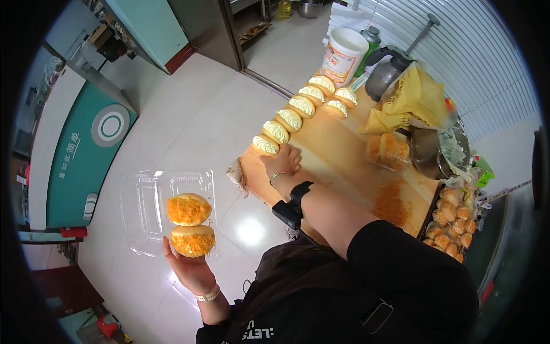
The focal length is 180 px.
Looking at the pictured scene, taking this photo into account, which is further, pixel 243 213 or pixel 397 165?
pixel 243 213

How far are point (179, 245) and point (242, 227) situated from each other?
1011mm

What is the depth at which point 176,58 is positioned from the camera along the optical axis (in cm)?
140.4

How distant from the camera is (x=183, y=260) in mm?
282

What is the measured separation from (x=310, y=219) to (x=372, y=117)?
1.366 ft

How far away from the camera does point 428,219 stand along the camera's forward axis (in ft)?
1.651

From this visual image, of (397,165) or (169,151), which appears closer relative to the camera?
(397,165)

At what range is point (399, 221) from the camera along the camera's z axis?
510 millimetres

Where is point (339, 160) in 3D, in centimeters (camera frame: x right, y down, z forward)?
(20.5, -3.1, 57.3)

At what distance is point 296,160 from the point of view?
0.529 metres

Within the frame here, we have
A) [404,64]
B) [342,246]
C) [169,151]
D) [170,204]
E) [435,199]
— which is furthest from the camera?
[169,151]

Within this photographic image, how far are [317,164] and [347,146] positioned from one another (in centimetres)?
12.8

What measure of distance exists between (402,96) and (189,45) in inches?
81.42

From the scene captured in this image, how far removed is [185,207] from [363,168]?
552 mm

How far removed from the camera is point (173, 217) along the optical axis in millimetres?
283

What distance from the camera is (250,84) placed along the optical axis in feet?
4.616

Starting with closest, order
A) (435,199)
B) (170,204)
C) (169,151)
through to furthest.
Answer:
(170,204)
(435,199)
(169,151)

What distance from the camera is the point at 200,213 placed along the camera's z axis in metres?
0.299

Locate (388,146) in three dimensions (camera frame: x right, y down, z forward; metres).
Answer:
(0.348, -0.075, 0.475)

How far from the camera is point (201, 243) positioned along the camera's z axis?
290mm

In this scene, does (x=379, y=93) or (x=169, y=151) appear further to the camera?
(x=169, y=151)

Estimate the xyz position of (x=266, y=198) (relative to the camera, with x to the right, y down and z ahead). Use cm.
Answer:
(-3.9, 8.8, 53.5)

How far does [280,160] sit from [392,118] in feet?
1.231
